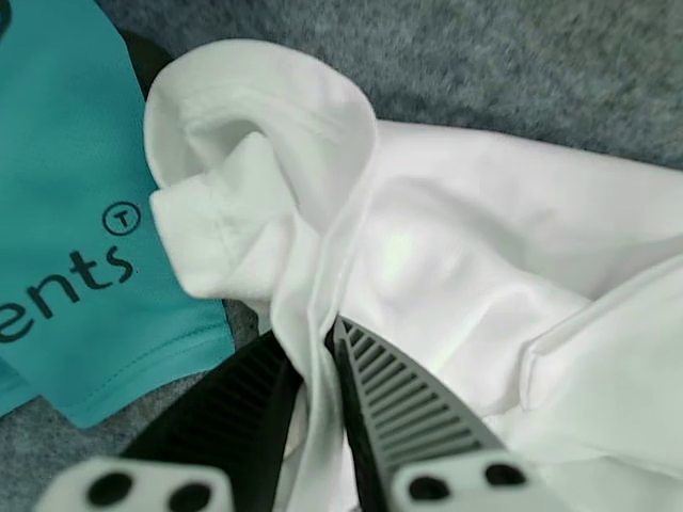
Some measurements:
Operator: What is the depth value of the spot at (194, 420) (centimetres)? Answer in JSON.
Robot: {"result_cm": 9.8}
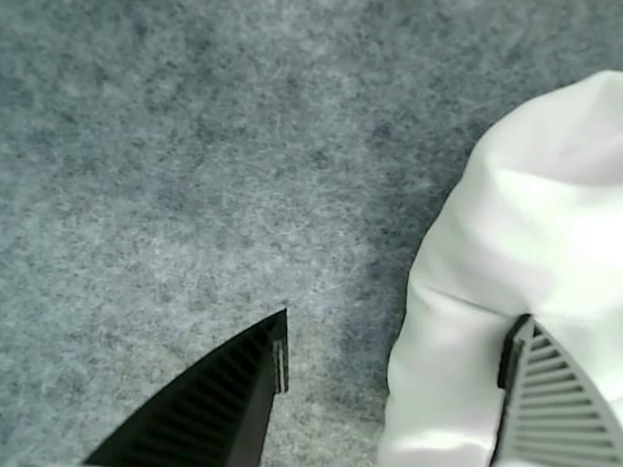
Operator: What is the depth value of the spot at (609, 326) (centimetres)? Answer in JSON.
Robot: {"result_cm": 13.3}
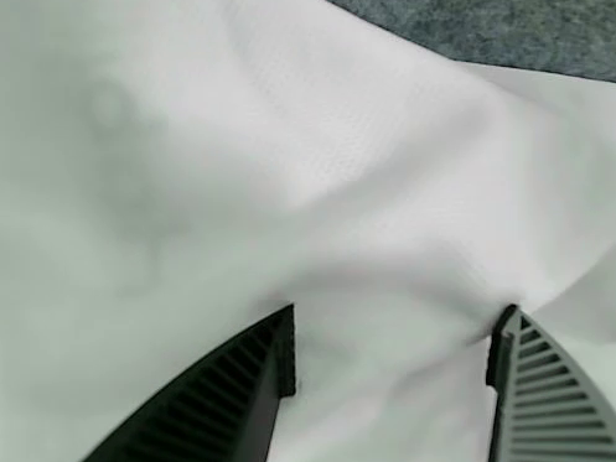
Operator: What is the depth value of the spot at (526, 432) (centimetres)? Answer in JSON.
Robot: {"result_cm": 9.0}
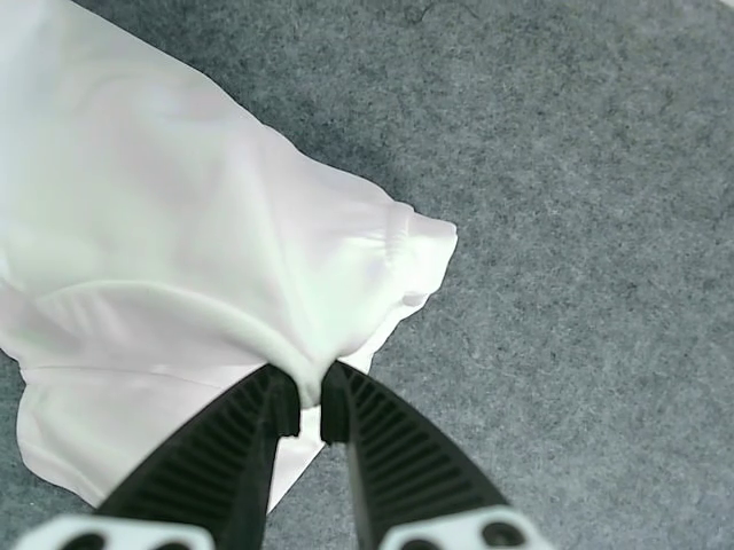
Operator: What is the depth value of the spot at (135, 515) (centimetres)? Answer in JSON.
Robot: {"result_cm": 7.7}
